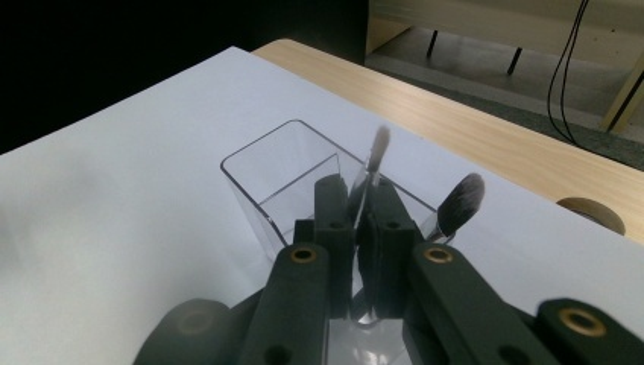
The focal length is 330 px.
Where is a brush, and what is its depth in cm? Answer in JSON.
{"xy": [459, 207], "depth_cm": 12.8}
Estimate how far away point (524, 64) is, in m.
1.556
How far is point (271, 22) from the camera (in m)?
0.979
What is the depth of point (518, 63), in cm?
157.6
